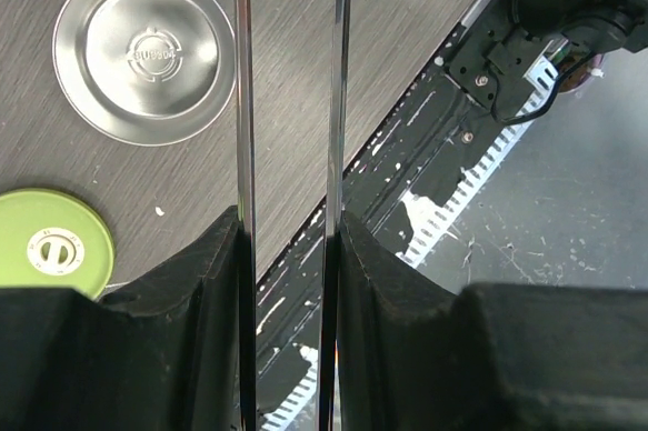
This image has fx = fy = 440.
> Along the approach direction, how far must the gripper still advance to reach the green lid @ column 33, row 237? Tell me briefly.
Something like 3.7 inches.
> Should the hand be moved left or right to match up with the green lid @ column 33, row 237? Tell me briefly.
My answer: left.
